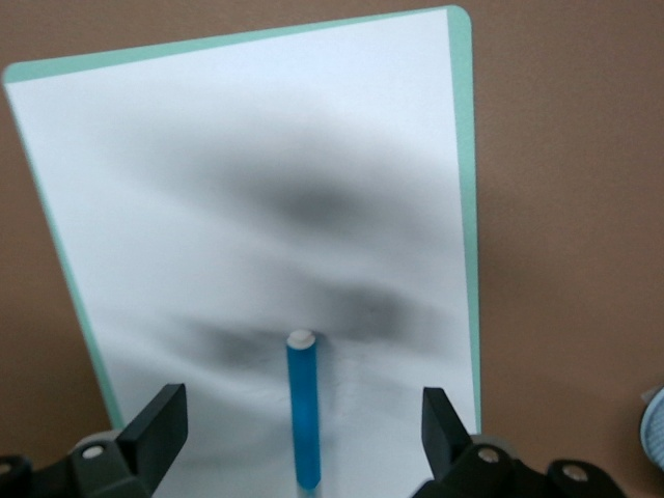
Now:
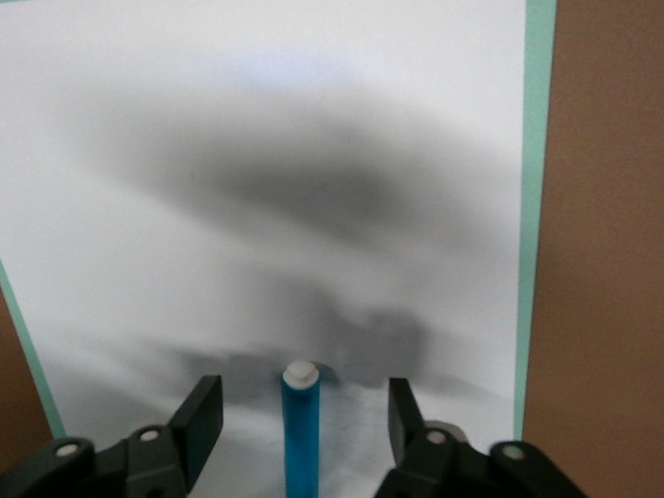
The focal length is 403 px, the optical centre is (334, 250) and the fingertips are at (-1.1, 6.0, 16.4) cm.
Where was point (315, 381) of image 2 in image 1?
[312, 343]
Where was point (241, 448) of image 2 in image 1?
[255, 404]
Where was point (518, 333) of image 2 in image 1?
[468, 302]
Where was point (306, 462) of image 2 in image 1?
[308, 410]
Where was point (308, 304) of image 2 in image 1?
[303, 283]
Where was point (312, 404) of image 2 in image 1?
[311, 364]
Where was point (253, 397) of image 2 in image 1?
[264, 361]
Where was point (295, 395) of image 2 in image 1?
[297, 355]
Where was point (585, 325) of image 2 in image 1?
[521, 294]
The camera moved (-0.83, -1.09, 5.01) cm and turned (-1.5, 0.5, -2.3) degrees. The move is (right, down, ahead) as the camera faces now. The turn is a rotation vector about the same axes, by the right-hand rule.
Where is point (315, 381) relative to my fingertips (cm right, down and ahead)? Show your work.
In image 1: (312, 343)
Lens distortion: small
With the camera's turn undone = (312, 343) rotated by (1.5, -0.5, 2.3) degrees = (305, 331)
Parallax in y = 331 - 381 = -50 px
Pixels from centre = 331 - 250 = 81 px
Depth = (focal length * move down - pixels from centre * move ahead) / parallax = (403 * (-1.09) - 81 * 5.01) / (-50) = (-439.27 - 405.81) / (-50) = -845.08 / (-50) = 16.9 cm
Right of the camera = (x - centre x) * depth / focal length = (315 - 334) * 16.9 / 403 = -0.8 cm
Down from the camera = (y - centre y) * depth / focal length = (381 - 250) * 16.9 / 403 = 5.5 cm
From the fingertips = (right, down, depth) - fingertips = (-0.8, 5.5, 16.9) - (-1.1, 6.0, 16.4) = (0.3, -0.5, 0.5) cm
Between the fingers? maybe
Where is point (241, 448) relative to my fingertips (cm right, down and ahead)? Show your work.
In image 1: (255, 404)
Lens distortion: small
With the camera's turn undone = (255, 404) rotated by (1.5, -0.5, 2.3) degrees = (246, 389)
Parallax in y = 389 - 448 = -59 px
Pixels from centre = 389 - 250 = 139 px
Depth = (focal length * move down - pixels from centre * move ahead) / parallax = (403 * (-1.09) - 139 * 5.01) / (-59) = (-439.27 - 696.39) / (-59) = -1135.66 / (-59) = 19.2 cm
Right of the camera = (x - centre x) * depth / focal length = (241 - 334) * 19.2 / 403 = -4.4 cm
Down from the camera = (y - centre y) * depth / focal length = (448 - 250) * 19.2 / 403 = 9.4 cm
From the fingertips = (right, down, depth) - fingertips = (-4.4, 9.4, 19.2) - (-1.1, 6.0, 16.4) = (-3.3, 3.4, 2.8) cm
Between the fingers? no
